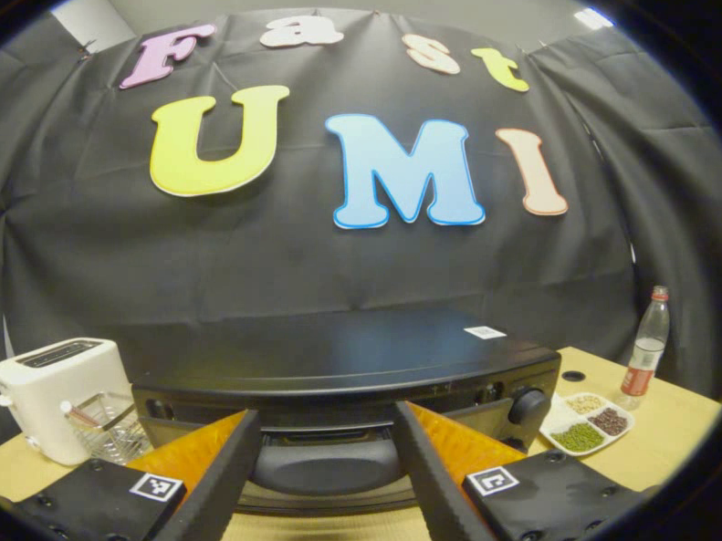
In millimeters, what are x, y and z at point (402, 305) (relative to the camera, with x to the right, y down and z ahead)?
(88, 82, 609)

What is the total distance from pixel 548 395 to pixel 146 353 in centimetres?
72.5

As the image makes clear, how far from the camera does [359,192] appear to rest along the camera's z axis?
0.60m

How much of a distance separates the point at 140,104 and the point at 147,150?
239 millimetres

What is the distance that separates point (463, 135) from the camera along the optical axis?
2.180 feet

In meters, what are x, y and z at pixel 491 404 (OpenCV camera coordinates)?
(0.106, 0.116, 0.190)

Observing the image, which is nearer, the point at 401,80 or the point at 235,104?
the point at 235,104

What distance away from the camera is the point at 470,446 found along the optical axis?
3.70 inches

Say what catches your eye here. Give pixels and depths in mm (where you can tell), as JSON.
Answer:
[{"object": "white toaster", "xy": [53, 393]}, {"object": "black electric oven", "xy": [345, 358], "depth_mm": 239}, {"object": "clear glass container", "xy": [112, 425]}, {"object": "dark handle", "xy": [327, 466], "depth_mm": 113}, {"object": "red label", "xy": [637, 380]}]

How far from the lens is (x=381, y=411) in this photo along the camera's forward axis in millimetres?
179

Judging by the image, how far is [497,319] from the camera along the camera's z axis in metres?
0.64

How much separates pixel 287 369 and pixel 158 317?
0.48 m

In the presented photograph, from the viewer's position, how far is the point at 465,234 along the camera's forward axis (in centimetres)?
64.0

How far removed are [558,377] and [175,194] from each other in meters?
0.72

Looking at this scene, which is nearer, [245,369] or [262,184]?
[245,369]

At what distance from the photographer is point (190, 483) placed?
5.9 cm

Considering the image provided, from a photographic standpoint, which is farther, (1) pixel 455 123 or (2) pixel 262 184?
(1) pixel 455 123

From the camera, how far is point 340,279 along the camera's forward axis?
1.935 ft
